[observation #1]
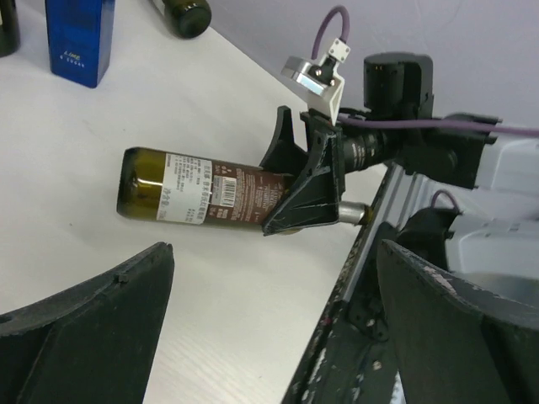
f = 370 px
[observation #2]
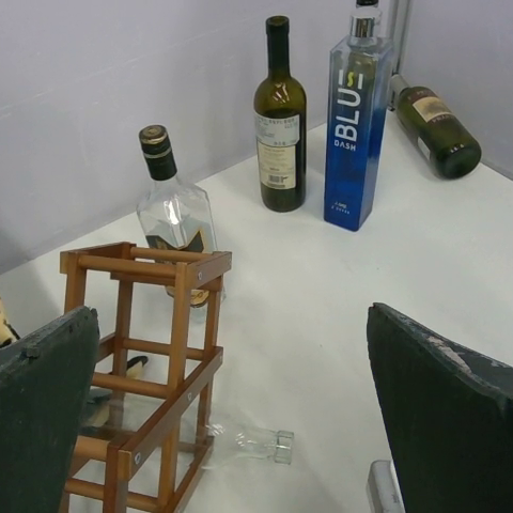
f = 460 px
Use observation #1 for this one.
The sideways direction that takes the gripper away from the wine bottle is right.
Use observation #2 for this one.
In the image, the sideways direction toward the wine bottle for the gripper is left.
